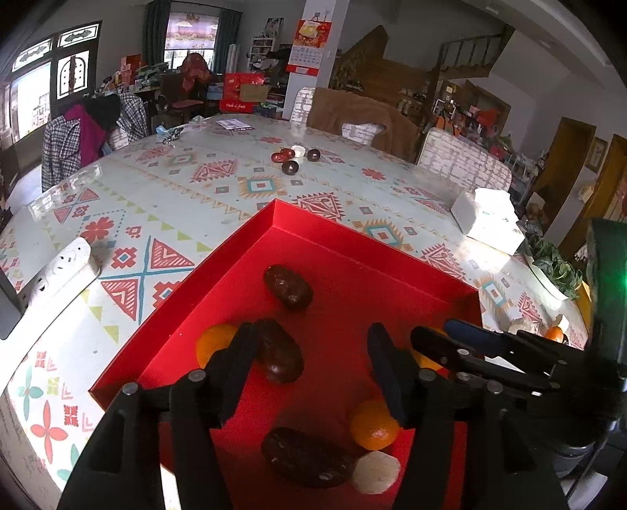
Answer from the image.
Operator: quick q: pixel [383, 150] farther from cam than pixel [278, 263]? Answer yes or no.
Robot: yes
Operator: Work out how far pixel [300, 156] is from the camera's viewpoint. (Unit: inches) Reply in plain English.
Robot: Roughly 17.2 inches.
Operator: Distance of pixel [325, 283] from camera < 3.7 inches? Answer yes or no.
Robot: no
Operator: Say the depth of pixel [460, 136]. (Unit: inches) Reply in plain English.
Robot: Close to 83.8 inches.
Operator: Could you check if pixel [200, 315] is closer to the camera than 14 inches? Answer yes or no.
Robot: yes
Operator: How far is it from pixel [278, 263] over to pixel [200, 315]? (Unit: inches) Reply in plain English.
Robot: roughly 3.4 inches
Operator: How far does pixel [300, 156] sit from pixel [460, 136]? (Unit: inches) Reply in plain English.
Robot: My estimate is 108.2 inches.
